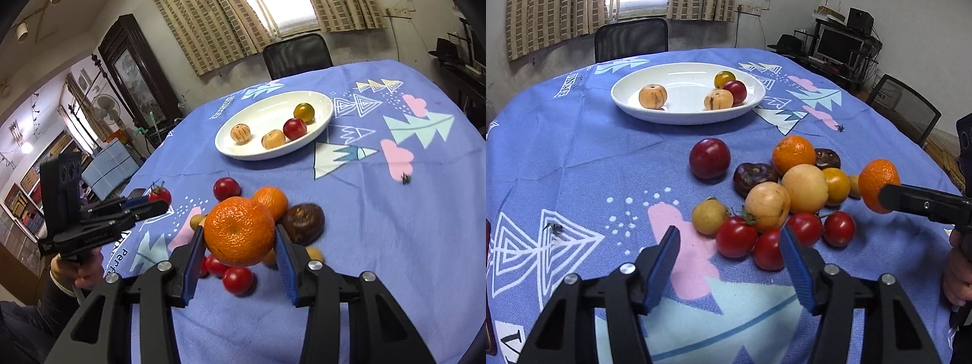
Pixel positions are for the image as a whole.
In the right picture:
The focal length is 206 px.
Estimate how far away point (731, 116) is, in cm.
25.8
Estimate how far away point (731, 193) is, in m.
0.194
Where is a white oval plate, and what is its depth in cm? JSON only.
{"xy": [649, 111], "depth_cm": 21.9}
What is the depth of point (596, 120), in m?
0.255
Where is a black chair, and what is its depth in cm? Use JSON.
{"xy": [630, 39], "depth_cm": 85.4}
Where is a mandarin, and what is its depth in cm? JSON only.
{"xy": [878, 184], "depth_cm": 12.6}
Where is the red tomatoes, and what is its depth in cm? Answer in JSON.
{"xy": [736, 241], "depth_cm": 13.2}
